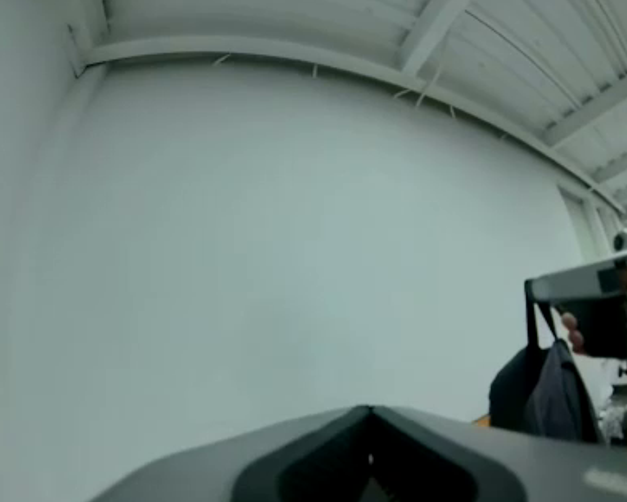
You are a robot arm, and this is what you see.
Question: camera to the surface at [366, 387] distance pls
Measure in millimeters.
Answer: 894 millimeters or so.

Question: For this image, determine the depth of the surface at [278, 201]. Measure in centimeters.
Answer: Depth: 114.8 centimeters.

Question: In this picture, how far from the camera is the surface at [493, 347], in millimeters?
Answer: Close to 1104 millimeters.

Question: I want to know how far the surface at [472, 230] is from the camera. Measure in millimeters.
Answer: It's roughly 1397 millimeters from the lens.

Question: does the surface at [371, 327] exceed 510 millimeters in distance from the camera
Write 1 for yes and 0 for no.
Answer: 1

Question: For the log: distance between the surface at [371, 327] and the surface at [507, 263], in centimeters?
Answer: I'd say 120.9 centimeters.

